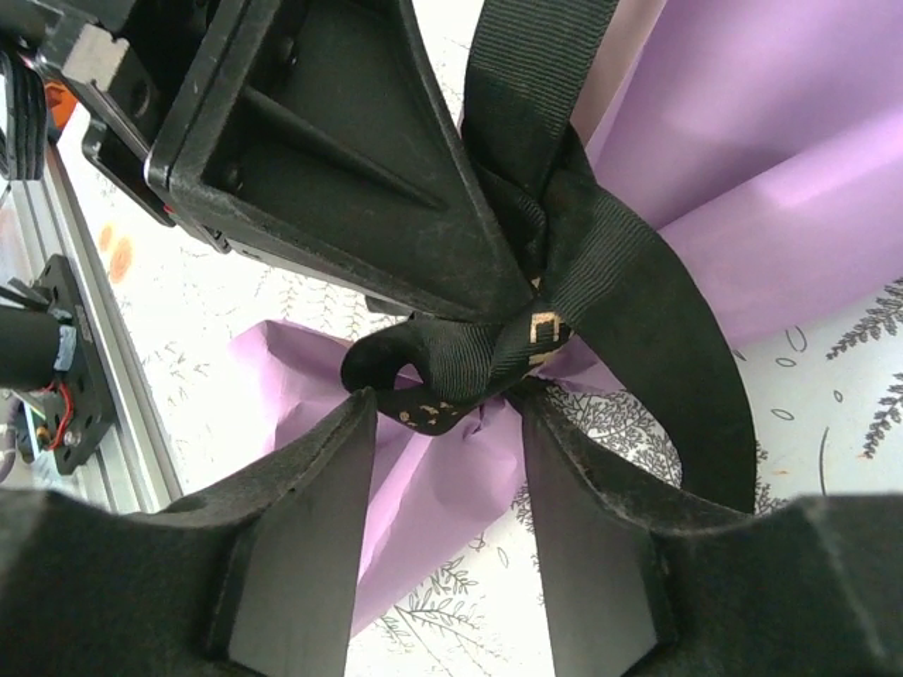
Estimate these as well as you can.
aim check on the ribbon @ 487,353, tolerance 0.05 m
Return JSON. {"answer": true}
